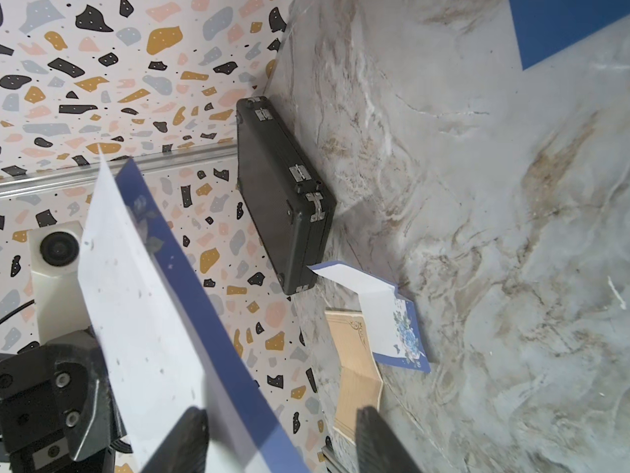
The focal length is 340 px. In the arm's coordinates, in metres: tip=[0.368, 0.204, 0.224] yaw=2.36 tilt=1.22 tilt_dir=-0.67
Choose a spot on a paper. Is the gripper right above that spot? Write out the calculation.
Paper: at (162, 324)
Where the gripper would land: (284, 424)
Offset right in the picture ≈ -0.034 m
Offset up in the picture ≈ 0.013 m
Picture right, in the arm's axes = (cos(yaw), sin(yaw)) = (cos(2.36), sin(2.36)) = (-0.710, 0.704)
Picture up, in the arm's axes = (-sin(yaw), cos(yaw)) = (-0.704, -0.710)
Move = offset right × picture right + offset up × picture up = -0.034 × (-0.710, 0.704) + 0.013 × (-0.704, -0.710) = (0.015, -0.033) m
Target = tip + move = (0.368, 0.204) + (0.015, -0.033) = (0.383, 0.171) m
Length of the move = √(0.015² + (-0.033)²) = 0.036 m
Lined up (within 0.02 m)? 0.036 ≥ 0.02, so no
